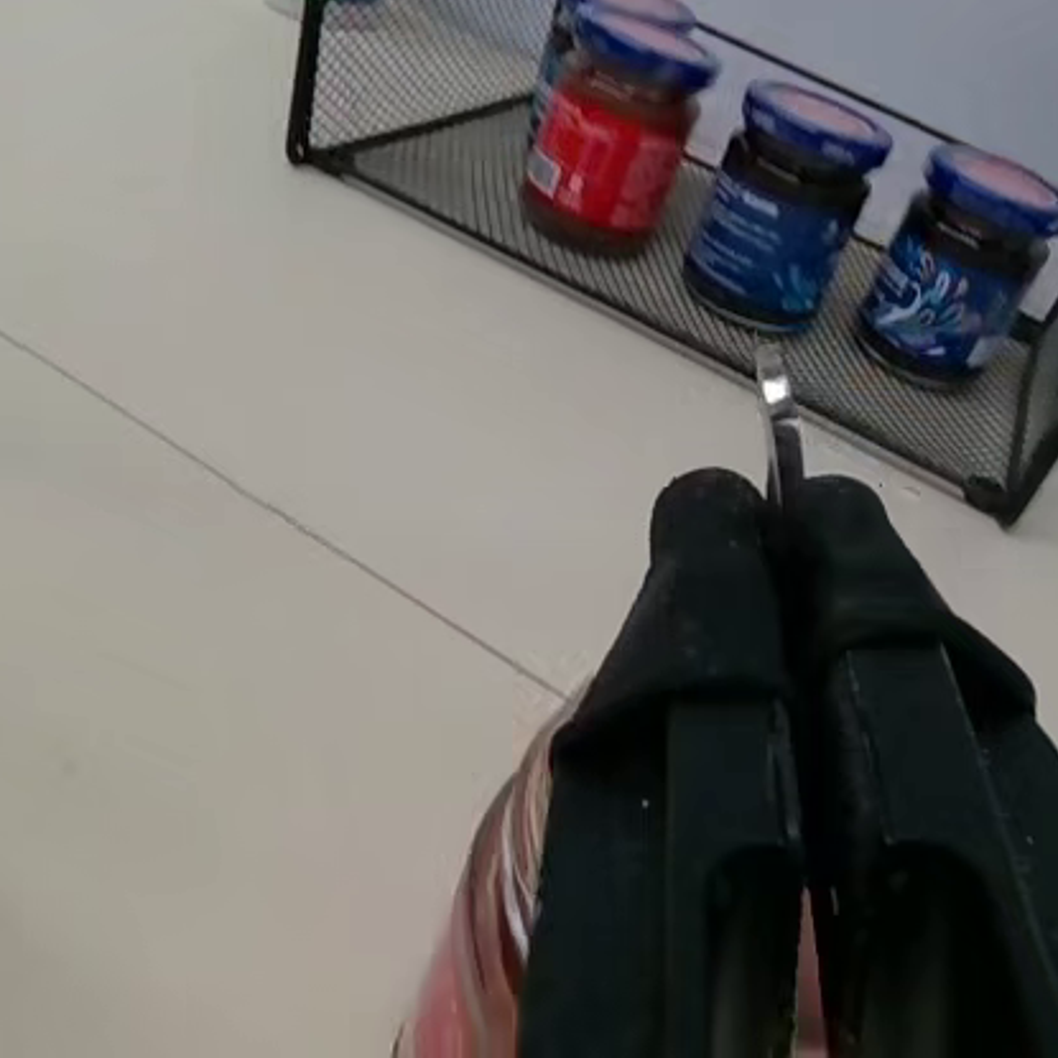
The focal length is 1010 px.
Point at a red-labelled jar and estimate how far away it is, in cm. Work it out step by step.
Location: (605, 159)
Edges: (546, 112), (681, 159)
Apparent size = √((681 − 546)² + (159 − 112)²) = 143 px
Physical size ≈ 5.3 cm
Depth = focal length × physical size ÷ apparent size = 1010 × 5.3 ÷ 143 = 37.4 cm
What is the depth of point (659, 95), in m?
0.361
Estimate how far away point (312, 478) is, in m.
0.245
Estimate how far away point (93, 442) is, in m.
0.231
